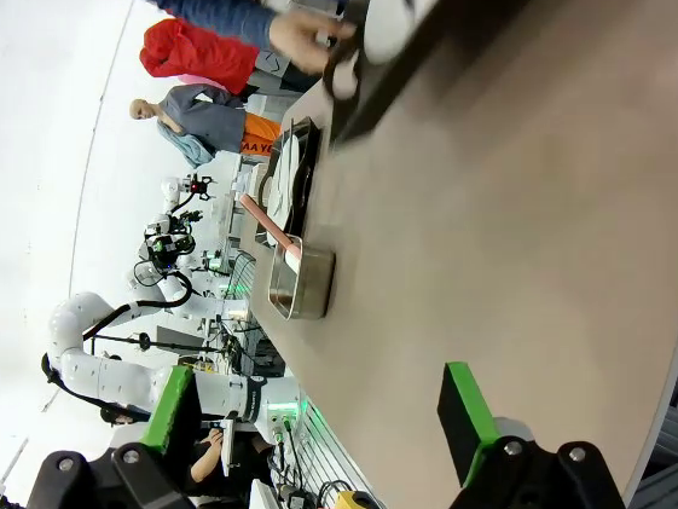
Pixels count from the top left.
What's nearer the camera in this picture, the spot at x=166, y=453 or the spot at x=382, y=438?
spot at x=166, y=453

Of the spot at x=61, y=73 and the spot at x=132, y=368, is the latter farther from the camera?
nope

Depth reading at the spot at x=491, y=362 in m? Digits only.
0.312

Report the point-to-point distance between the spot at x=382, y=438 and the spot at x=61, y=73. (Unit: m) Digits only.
4.746

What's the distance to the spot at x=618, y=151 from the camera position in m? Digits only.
0.227

